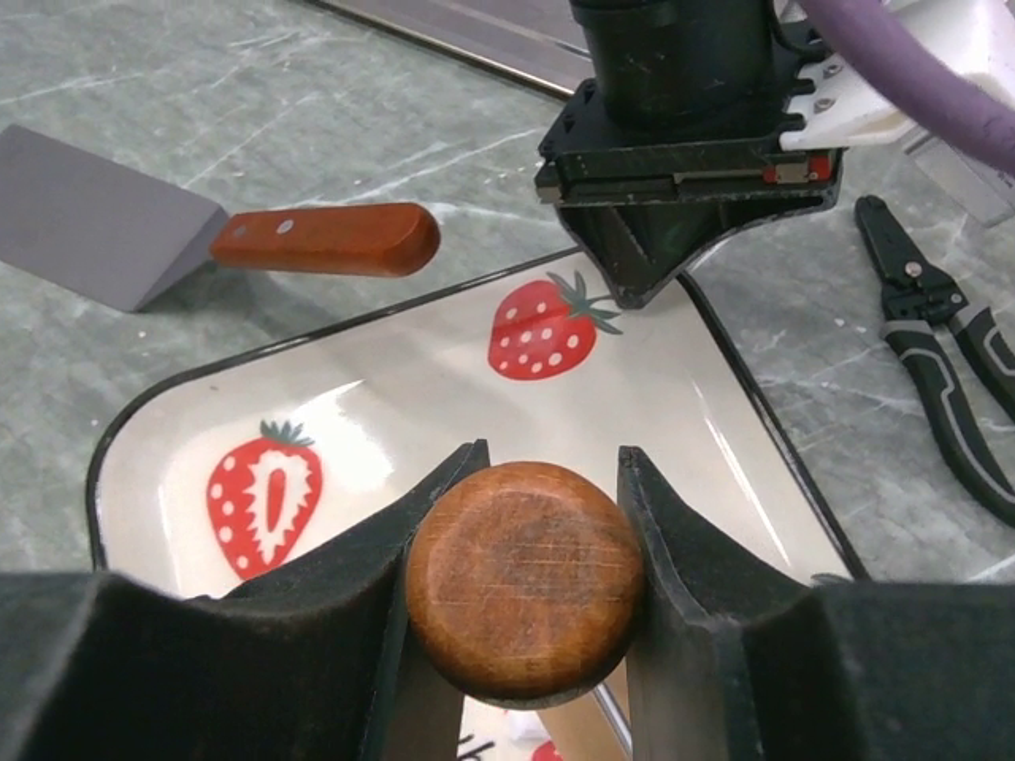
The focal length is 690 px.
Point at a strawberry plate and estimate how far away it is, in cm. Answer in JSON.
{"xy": [270, 444], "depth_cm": 29.0}
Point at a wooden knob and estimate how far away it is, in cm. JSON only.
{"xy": [522, 582], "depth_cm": 8.5}
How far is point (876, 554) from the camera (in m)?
0.28
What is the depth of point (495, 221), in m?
0.35
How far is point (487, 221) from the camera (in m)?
0.35
